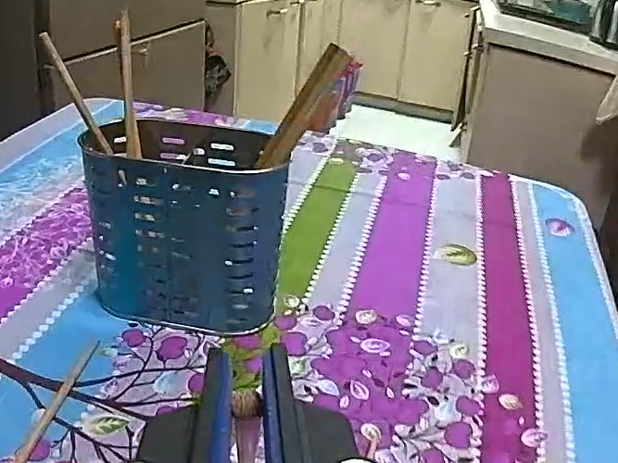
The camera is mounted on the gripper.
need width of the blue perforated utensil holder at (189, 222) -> approximately 13.8 cm
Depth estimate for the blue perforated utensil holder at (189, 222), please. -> approximately 38.7 cm
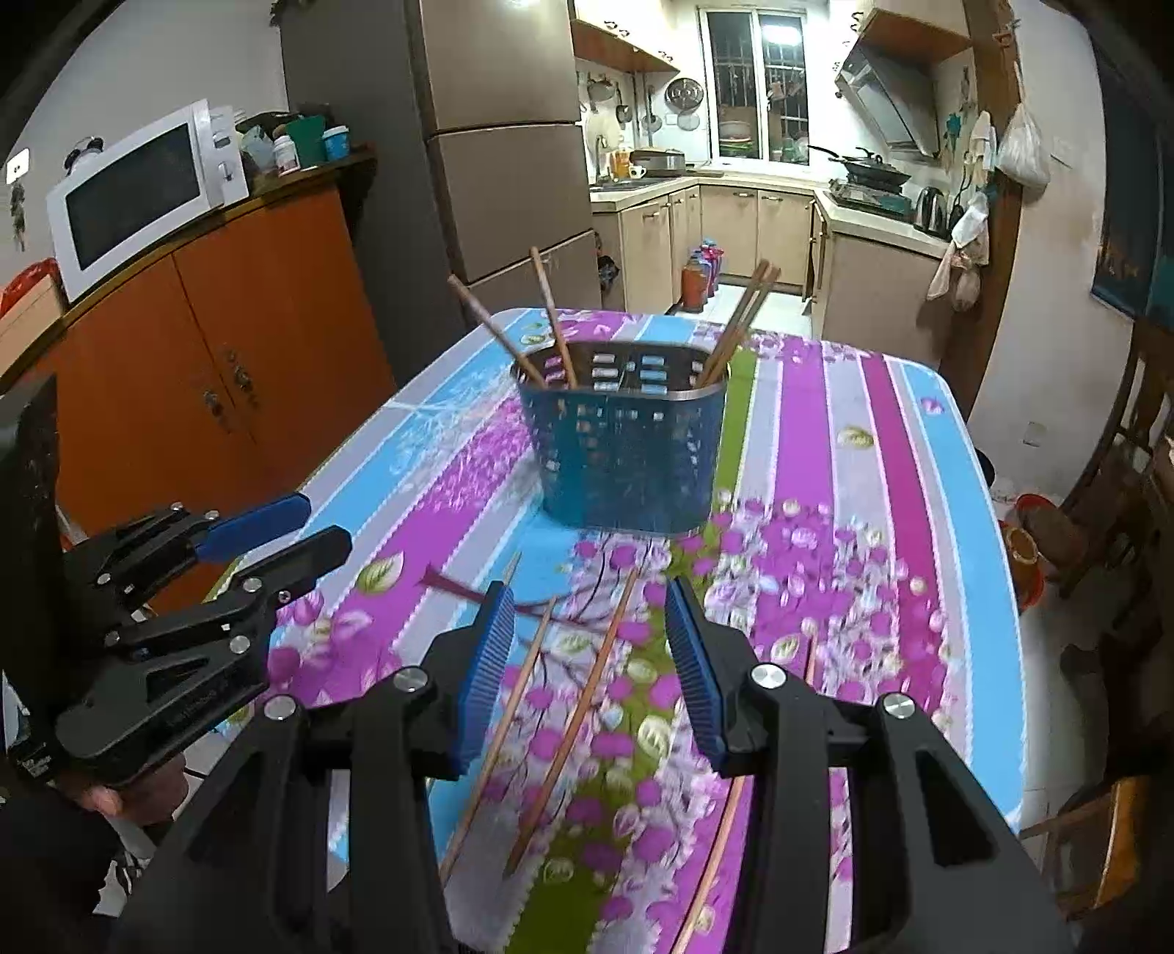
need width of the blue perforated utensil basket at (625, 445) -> approximately 13.9 cm
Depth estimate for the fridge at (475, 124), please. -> approximately 69.8 cm
